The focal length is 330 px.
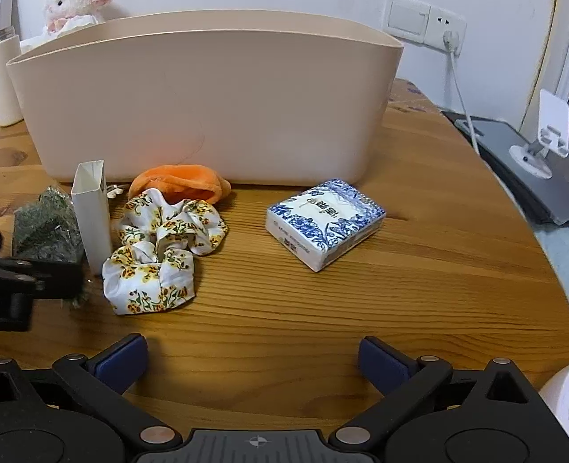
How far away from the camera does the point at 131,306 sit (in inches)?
5.92

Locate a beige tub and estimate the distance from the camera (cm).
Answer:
(206,100), 18.7 cm

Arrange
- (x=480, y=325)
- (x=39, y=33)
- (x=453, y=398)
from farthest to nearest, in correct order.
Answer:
(x=39, y=33) > (x=480, y=325) > (x=453, y=398)

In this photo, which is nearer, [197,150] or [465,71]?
[197,150]

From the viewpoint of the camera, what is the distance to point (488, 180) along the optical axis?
315 mm

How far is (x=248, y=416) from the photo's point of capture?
0.13 meters

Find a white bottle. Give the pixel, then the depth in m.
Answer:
(0, 79), 0.300 m

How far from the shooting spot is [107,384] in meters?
0.09

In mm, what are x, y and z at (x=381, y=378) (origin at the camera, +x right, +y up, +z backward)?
(36, -53, -109)

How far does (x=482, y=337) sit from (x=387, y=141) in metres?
0.23

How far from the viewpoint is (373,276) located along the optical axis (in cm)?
19.4

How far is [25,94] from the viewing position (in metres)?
0.17

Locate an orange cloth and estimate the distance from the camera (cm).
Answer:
[180,181], 19.6 cm

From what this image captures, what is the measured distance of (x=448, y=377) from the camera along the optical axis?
7.8cm

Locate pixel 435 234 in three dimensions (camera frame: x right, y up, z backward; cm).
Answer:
(11.3, 0.0, -23.0)

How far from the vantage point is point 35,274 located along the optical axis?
0.358ft

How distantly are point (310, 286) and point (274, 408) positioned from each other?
73 mm

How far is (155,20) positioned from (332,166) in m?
0.28

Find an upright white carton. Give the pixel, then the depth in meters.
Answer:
[93,212], 0.146 meters

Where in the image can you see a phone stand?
(547,127)

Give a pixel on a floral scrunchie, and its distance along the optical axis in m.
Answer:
(162,247), 0.168 m

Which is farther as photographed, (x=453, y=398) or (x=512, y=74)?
(x=512, y=74)

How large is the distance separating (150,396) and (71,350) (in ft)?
0.17
